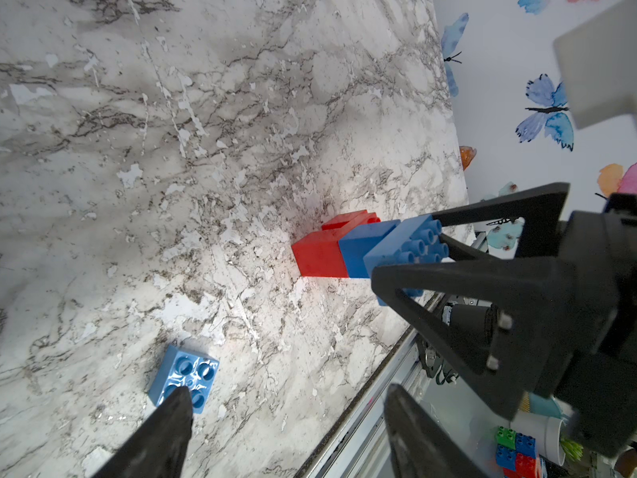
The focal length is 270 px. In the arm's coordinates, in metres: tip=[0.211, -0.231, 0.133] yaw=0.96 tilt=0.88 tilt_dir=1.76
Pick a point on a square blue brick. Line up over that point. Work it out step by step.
Square blue brick: at (412, 244)
Where the gripper would land: (171, 338)
Error right in the picture ≈ 0.081 m
Error up in the picture ≈ 0.055 m
Picture right, in the arm's axes = (cos(yaw), sin(yaw)) = (cos(0.96), sin(0.96)) = (0.574, 0.819)
Picture up, in the arm's axes = (-sin(yaw), cos(yaw)) = (-0.819, 0.574)
Move = error right · picture right + error up · picture up = 0.081 · (0.574, 0.819) + 0.055 · (-0.819, 0.574) = (0.001, 0.098) m
Target = tip + move = (0.211, -0.231) + (0.001, 0.098) = (0.212, -0.133) m
Distance to move = √(0.001² + 0.098²) = 0.098 m
Lined up before moving (within 0.02 m)? 0.098 ≥ 0.02, so no
